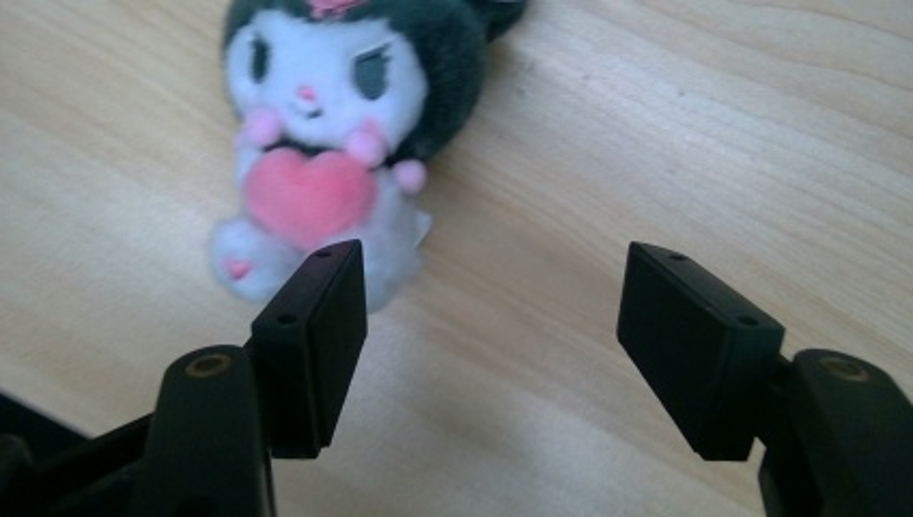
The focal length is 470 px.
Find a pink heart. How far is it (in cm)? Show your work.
Position in the image: (308, 197)
Endpoints: (253, 166), (361, 220)
Size in the image = sqrt((361 - 253)^2 + (220 - 166)^2) = 121 px
Real size: about 2.9 cm
Depth = focal length * real size / size in the image = 470 * 2.9 / 121 = 11.3 cm
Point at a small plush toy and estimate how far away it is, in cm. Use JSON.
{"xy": [354, 72], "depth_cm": 11.3}
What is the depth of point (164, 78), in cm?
16.0
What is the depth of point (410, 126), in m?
0.12
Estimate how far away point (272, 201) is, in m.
0.11
